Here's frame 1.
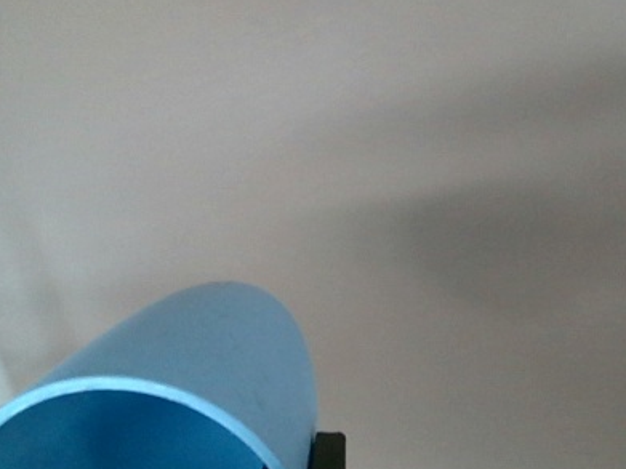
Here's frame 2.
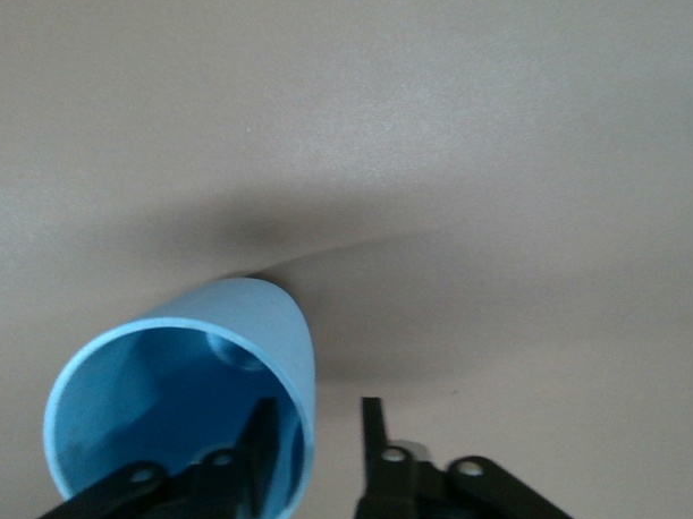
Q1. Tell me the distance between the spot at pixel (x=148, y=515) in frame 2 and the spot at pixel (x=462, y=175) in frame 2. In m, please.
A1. About 0.184 m.

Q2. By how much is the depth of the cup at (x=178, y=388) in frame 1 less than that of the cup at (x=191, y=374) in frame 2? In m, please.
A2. 0.095 m.

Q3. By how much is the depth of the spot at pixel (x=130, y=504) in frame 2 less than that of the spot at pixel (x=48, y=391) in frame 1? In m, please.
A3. 0.024 m.

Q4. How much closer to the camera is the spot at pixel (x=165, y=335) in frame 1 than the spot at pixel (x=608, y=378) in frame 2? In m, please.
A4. 0.092 m.

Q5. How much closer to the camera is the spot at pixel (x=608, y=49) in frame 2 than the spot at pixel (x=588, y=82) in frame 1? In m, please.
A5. 0.117 m.

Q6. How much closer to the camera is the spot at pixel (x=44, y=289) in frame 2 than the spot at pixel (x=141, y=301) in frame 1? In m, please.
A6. 0.421 m.

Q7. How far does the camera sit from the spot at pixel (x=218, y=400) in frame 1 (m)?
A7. About 0.123 m.

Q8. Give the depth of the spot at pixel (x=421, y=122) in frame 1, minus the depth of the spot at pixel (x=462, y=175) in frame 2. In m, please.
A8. 0.173 m.

